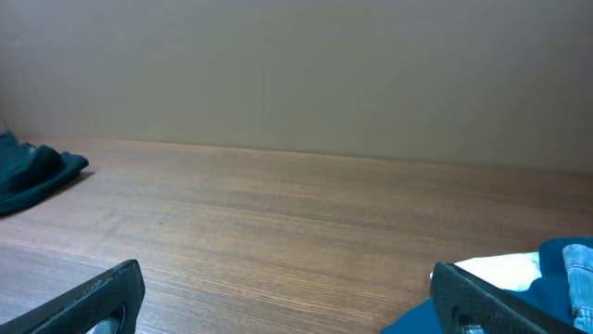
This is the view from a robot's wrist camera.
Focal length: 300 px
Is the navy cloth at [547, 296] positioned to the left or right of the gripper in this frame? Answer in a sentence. Relative to my fingers, the navy cloth at [547, 296] is on my right.
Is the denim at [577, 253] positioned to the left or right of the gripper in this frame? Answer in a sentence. Relative to my fingers, the denim at [577, 253] is on my right.
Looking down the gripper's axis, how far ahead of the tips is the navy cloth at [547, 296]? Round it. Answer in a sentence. In the gripper's forward direction, the gap from the tips to the navy cloth at [547, 296] measures 13 cm.
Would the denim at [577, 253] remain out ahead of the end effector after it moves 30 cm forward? no
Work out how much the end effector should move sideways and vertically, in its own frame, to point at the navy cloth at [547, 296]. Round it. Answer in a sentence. Aligning the claw with the navy cloth at [547, 296] in the gripper's frame takes 23 cm right and 15 cm down.
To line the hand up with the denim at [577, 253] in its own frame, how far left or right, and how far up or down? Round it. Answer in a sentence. To line the gripper up with the denim at [577, 253] in its own frame, it should move 28 cm right and 13 cm down.
